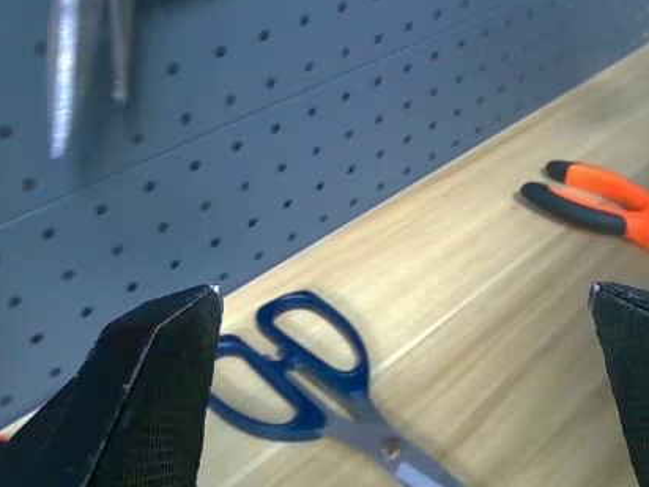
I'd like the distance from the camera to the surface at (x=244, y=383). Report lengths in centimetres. Somewhere near 30.2 centimetres.
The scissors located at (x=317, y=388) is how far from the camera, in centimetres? 30.1 centimetres or so.
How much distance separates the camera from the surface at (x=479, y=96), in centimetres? The depth is 44.1 centimetres.
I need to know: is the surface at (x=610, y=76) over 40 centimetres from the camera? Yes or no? yes
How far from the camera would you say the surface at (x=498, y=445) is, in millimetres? It's roughly 268 millimetres from the lens.
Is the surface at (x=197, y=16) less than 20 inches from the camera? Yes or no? yes
